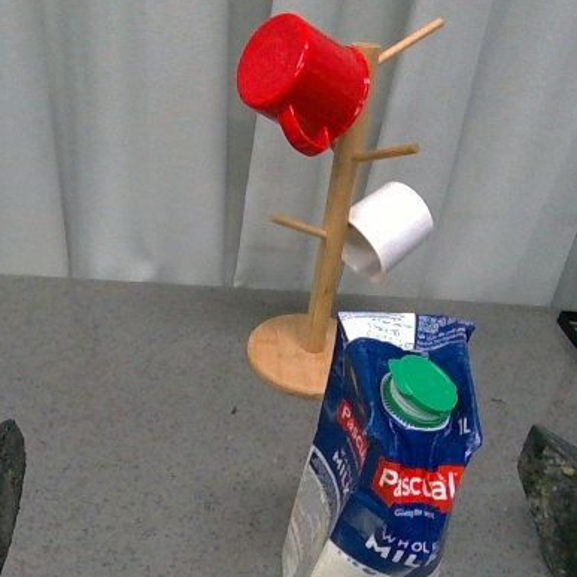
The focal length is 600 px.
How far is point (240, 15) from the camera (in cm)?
56.5
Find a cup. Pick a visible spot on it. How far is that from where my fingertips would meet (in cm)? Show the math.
Where the fingertips would meet: at (272, 444), depth: about 10.2 cm
Cup: at (300, 79), depth: about 38.5 cm
Forward = object depth - fingertip depth = 38.5 - 10.2 = 28.3 cm
Right of the fingertips: about 4.7 cm
Down from the fingertips: about -18.5 cm
Total distance = sqrt(forward^2 + right^2 + down^2) = sqrt(28.3^2 + 4.7^2 + (-18.5)^2) = 34.1 cm
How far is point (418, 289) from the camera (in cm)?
71.2
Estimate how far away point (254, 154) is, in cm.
60.3
